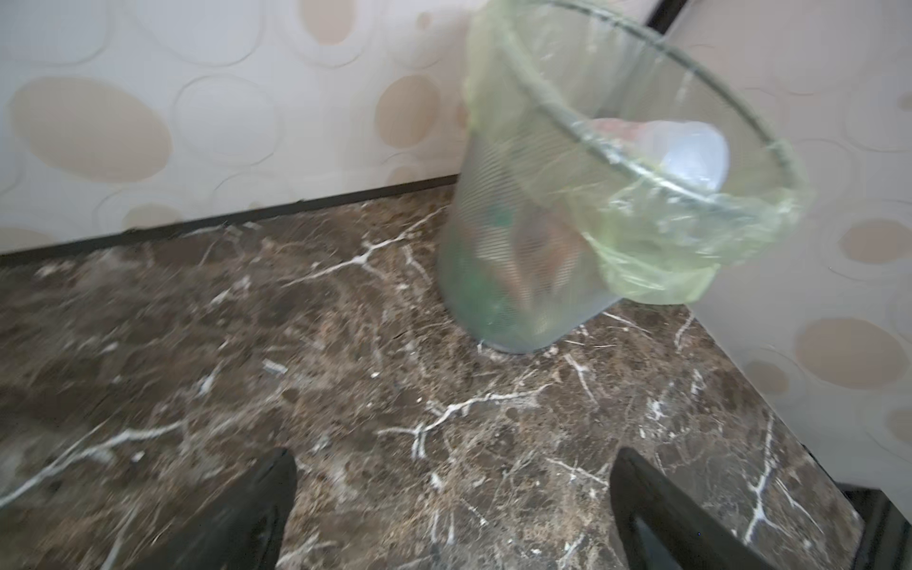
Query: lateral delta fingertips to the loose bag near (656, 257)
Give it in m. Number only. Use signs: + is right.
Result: +0.15
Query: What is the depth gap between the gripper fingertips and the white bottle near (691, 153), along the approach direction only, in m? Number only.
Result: 0.13
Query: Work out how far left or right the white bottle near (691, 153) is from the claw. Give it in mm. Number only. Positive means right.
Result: +140
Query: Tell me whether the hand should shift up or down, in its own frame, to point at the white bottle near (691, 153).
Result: up
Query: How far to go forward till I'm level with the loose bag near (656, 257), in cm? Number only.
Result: 14
